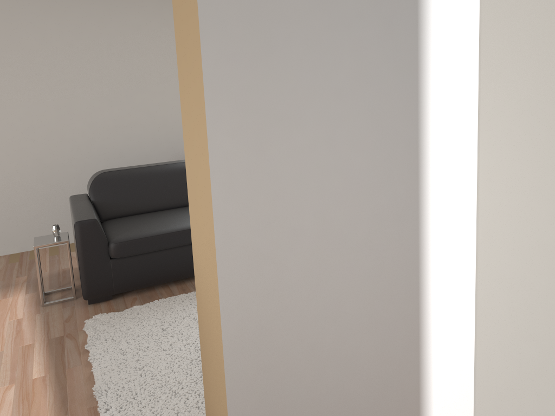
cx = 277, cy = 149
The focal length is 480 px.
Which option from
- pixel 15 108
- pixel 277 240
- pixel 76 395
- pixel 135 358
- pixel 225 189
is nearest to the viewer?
pixel 225 189

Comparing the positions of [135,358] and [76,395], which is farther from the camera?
[135,358]

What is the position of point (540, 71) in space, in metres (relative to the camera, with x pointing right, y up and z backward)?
(0.27, 0.08, -0.49)

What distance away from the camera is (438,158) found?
156 cm

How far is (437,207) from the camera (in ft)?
5.21

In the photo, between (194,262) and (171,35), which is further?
(171,35)

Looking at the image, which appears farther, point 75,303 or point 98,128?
point 98,128

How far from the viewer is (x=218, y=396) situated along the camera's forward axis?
141cm

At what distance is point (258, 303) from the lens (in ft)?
4.39

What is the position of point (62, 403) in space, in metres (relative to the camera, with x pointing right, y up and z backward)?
(-1.10, -1.30, -2.44)

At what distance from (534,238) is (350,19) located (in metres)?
0.97

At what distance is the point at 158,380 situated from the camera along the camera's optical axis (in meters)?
2.54

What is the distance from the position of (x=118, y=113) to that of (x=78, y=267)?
196 centimetres

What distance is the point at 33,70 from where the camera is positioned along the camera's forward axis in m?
4.56

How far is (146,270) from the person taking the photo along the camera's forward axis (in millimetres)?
3604

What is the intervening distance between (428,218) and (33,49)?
425cm

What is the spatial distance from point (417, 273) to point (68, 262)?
3702mm

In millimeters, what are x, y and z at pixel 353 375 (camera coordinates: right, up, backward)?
(241, -720, -1518)

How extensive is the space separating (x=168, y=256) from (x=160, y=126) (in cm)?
186

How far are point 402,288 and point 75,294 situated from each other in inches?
113

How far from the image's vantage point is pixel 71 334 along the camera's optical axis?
3.10 metres

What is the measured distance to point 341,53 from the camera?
4.46 feet

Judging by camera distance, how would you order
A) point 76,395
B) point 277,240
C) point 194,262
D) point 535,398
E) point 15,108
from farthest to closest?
point 15,108, point 76,395, point 194,262, point 277,240, point 535,398
